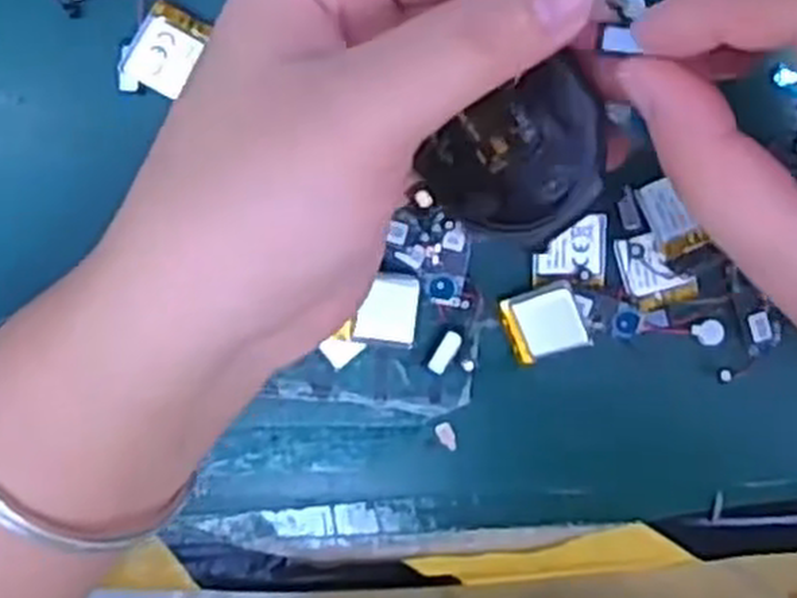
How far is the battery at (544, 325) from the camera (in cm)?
28.7
